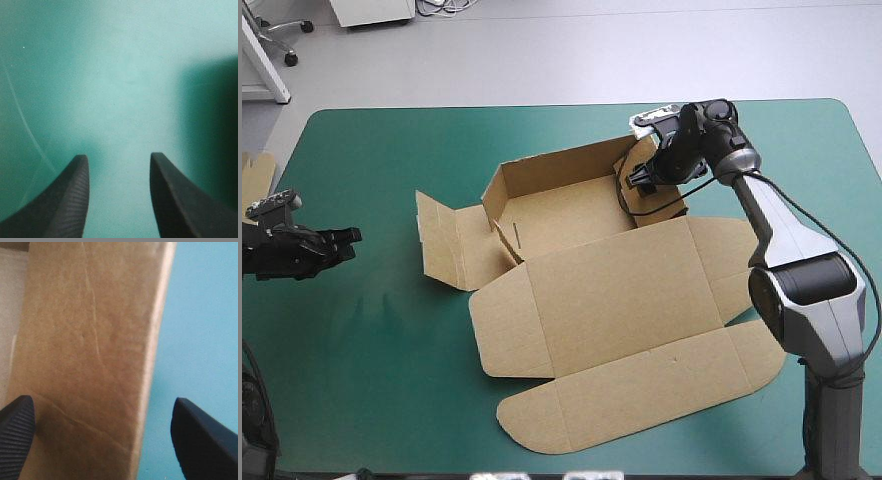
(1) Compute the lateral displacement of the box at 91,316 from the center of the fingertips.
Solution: Close to 0.5 centimeters left.
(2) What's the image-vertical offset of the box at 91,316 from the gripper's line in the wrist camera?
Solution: Moving 5.0 centimeters up aligns it.
